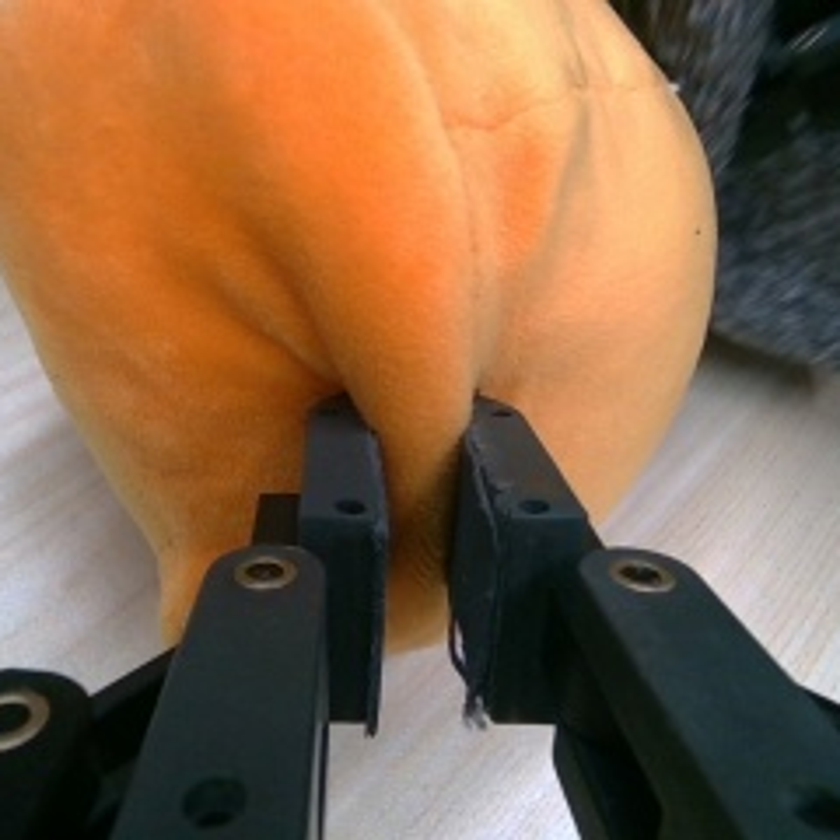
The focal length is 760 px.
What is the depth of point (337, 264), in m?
0.085
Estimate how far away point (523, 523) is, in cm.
7.5
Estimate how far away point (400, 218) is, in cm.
8.3
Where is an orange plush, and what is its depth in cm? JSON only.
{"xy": [302, 225], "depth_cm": 8.5}
